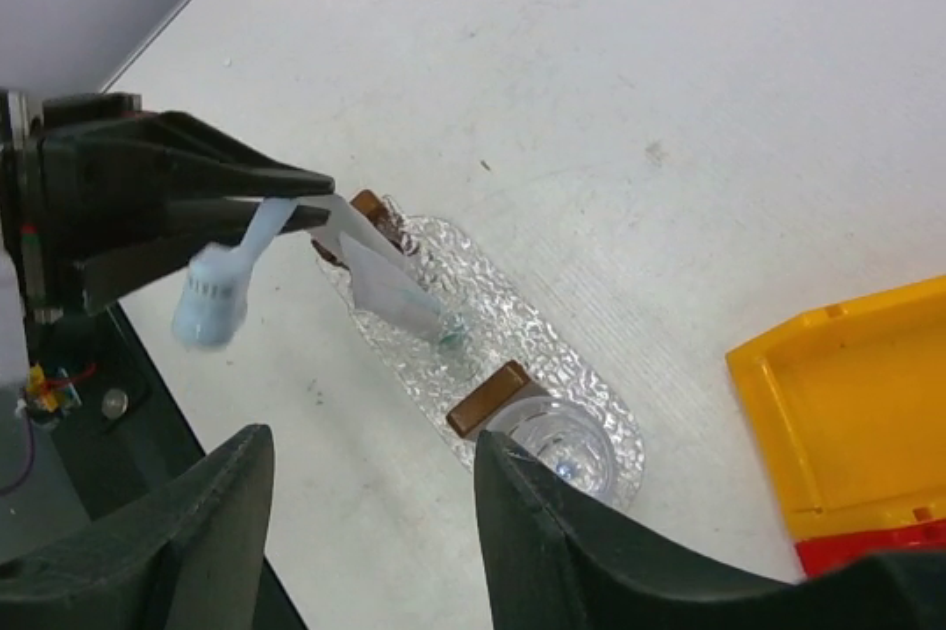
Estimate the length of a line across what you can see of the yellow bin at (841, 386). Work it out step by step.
Actual size ≈ 12.0 cm
Edge pixels: (834, 306), (892, 527)
Apparent size = √((892 - 834)² + (527 - 306)²) = 228 px
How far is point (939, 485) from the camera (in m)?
0.407
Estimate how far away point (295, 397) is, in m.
0.593
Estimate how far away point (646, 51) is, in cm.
52.7
